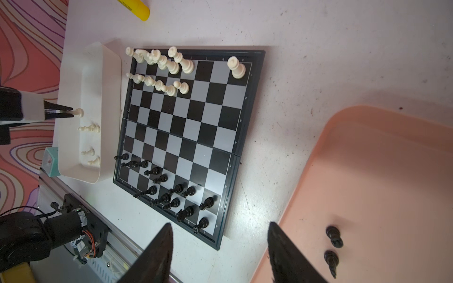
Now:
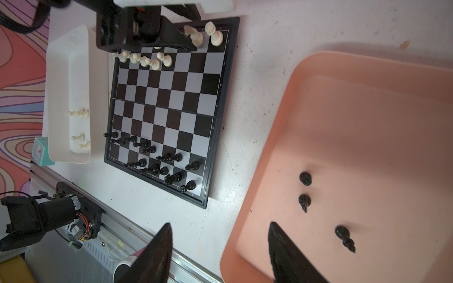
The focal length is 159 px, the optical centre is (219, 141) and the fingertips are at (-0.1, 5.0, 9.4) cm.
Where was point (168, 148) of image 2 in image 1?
[180, 179]
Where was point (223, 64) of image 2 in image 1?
[244, 98]
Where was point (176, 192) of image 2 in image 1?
[187, 226]
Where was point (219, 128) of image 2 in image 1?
[237, 166]
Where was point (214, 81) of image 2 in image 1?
[233, 116]
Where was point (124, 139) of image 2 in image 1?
[135, 165]
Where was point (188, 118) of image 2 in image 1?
[204, 151]
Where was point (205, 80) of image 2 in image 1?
[224, 113]
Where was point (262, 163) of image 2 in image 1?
[284, 208]
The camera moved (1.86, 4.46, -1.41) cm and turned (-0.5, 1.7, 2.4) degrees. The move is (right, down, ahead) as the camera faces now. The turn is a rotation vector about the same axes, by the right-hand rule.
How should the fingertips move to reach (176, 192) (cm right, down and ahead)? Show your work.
Same point in image 1: (187, 226)
Lens distortion: small
With the camera's turn undone = (187, 226) rotated by (0.5, -1.7, -2.4) degrees = (186, 226)
Shift in y = 226 - 192 = 34 px
Pixels from centre = 226 - 141 = 85 px
Depth = (focal length * move down - pixels from centre * move ahead) / shift = (159 * 4.46 - 85 * (-1.41)) / 34 = (709.14 - (-119.85)) / 34 = 828.99 / 34 = 24.4 cm
Right of the camera ≈ -6.6 cm
Down from the camera ≈ 7.4 cm
From the fingertips = (right, down, depth) - fingertips = (-6.6, 7.4, 24.4) - (-0.1, 5.0, 9.4) = (-6.5, 2.4, 15.0) cm
Between the fingers? no
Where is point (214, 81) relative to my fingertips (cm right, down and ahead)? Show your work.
Same point in image 1: (233, 116)
Lens distortion: small, but non-square pixels can throw off triangulation
Estimated depth ≈ 22.1 cm
Right of the camera ≈ -0.7 cm
Down from the camera ≈ -7.8 cm
From the fingertips = (right, down, depth) - fingertips = (-0.7, -7.8, 22.1) - (-0.1, 5.0, 9.4) = (-0.6, -12.8, 12.7) cm
Between the fingers? no
